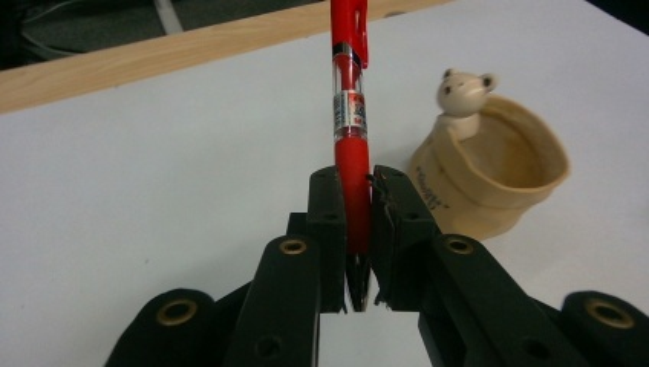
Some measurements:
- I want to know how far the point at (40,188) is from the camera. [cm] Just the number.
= 24
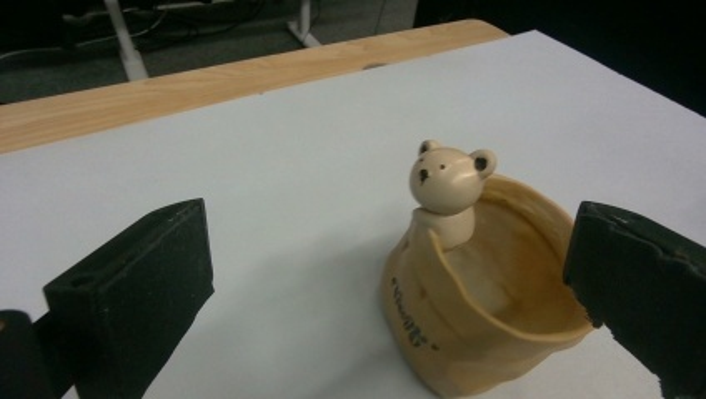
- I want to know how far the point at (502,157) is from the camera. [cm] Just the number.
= 30
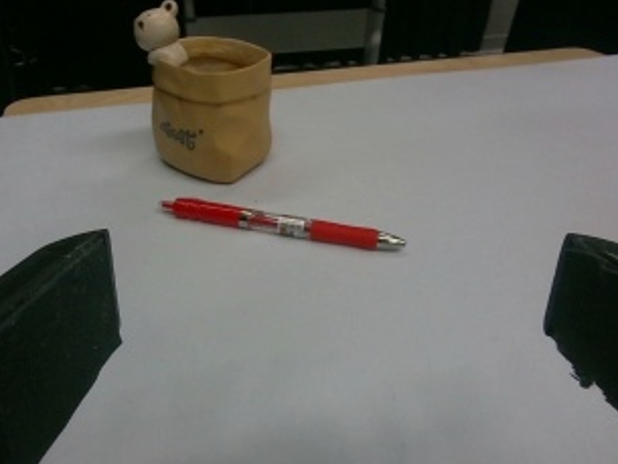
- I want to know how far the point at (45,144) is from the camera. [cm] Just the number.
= 33
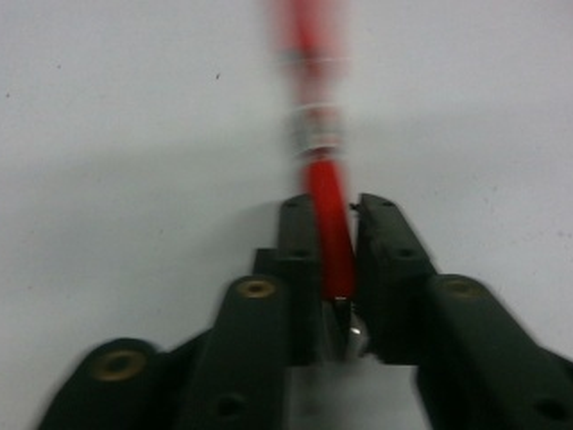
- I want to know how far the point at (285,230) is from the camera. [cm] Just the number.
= 8
